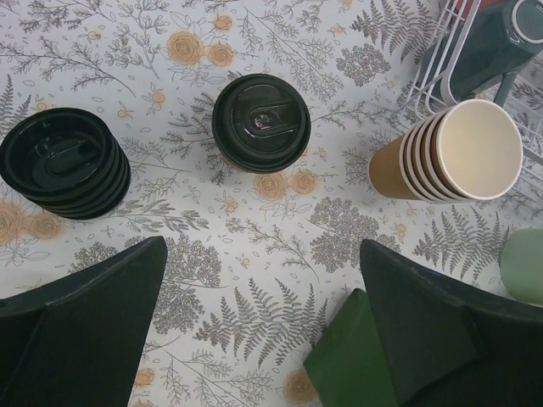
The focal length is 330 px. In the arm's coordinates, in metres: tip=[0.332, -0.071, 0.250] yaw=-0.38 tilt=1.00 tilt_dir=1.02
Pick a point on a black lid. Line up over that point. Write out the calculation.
Black lid: pixel (260, 114)
Spot straight below the gripper: (211, 242)
Error right in the image ~ 0.029 m
Error up in the image ~ 0.108 m
Image right, in the arm's axes = (cos(yaw), sin(yaw)) = (cos(-0.38), sin(-0.38)) = (0.929, -0.371)
Image up, in the arm's axes = (-sin(yaw), cos(yaw)) = (0.371, 0.929)
Move = error right * image right + error up * image up = 0.029 * (0.929, -0.371) + 0.108 * (0.371, 0.929) = (0.067, 0.090) m
Goal = tip + move = (0.332, -0.071) + (0.067, 0.090) = (0.399, 0.019) m
Length of the move = sqrt(0.067**2 + 0.090**2) = 0.112 m
Already lined up (within 0.02 m)? 0.112 >= 0.02, so no
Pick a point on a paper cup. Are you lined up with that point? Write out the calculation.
Paper cup: pixel (476, 146)
Spot straight below the gripper: (211, 242)
Error right in the image ~ 0.210 m
Error up in the image ~ 0.083 m
Image right, in the arm's axes = (cos(yaw), sin(yaw)) = (cos(-0.38), sin(-0.38)) = (0.929, -0.371)
Image up, in the arm's axes = (-sin(yaw), cos(yaw)) = (0.371, 0.929)
Move = error right * image right + error up * image up = 0.210 * (0.929, -0.371) + 0.083 * (0.371, 0.929) = (0.226, -0.001) m
Goal = tip + move = (0.332, -0.071) + (0.226, -0.001) = (0.558, -0.072) m
Length of the move = sqrt(0.226**2 + (-0.001)**2) = 0.226 m
Lined up (within 0.02 m)? 0.226 >= 0.02, so no
